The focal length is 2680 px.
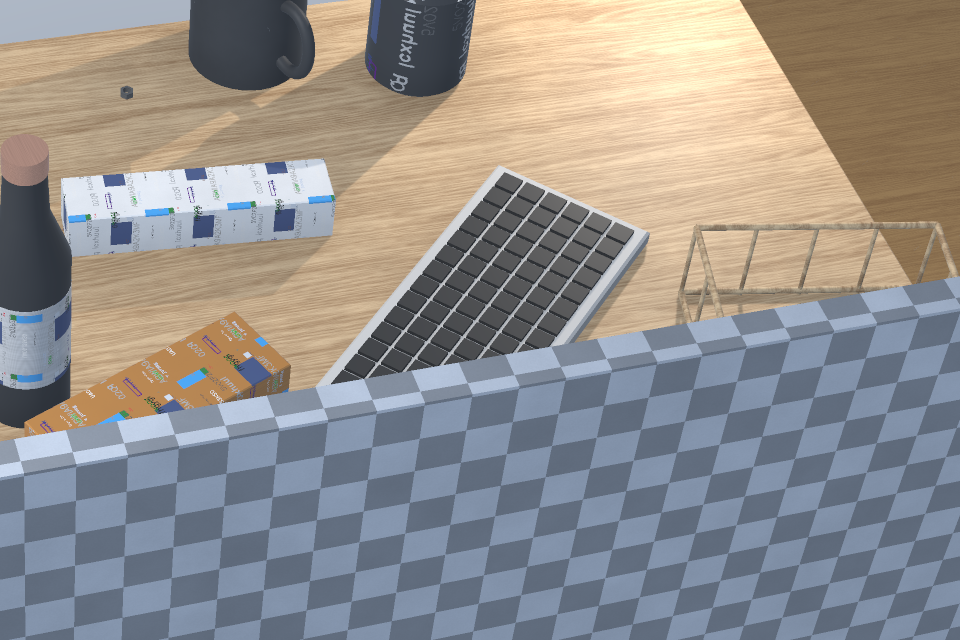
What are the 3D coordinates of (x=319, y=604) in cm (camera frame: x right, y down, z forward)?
(-7.7, 13.7, 129.1)

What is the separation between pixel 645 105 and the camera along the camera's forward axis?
84.27 inches

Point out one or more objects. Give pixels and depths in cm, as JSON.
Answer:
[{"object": "box", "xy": [197, 207], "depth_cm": 194.6}]

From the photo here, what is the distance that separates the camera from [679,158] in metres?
2.101

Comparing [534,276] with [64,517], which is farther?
[534,276]

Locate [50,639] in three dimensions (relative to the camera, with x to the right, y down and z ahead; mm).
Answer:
(-199, 148, 1241)

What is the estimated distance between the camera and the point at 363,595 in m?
1.297

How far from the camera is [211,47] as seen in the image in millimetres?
2076

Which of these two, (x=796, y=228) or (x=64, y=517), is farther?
(x=796, y=228)

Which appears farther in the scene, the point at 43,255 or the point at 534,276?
the point at 534,276

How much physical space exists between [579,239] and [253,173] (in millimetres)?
247

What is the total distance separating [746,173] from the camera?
6.884ft

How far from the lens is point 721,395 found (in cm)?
127.6

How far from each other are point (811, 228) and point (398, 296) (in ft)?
1.003

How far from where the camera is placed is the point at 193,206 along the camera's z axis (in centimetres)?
194.7

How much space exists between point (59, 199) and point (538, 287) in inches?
14.25

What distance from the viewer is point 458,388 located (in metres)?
1.214

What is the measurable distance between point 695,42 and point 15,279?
701 mm
